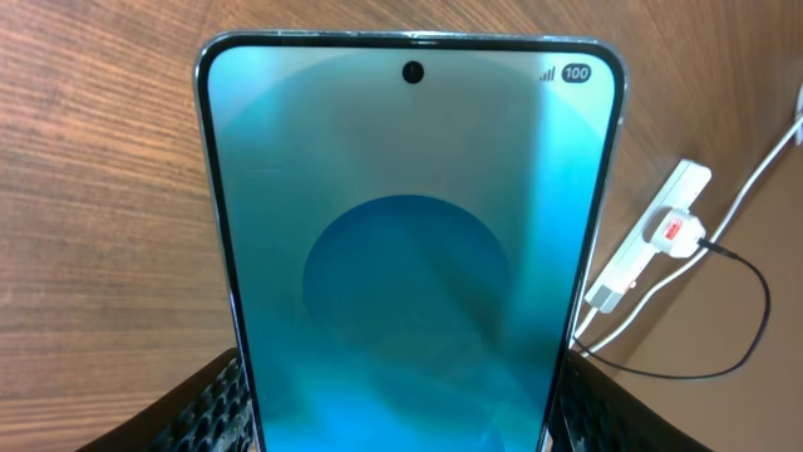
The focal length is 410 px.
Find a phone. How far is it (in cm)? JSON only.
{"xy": [410, 146], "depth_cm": 7.1}
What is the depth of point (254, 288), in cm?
8.1
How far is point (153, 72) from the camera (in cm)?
15.1
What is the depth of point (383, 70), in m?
0.067
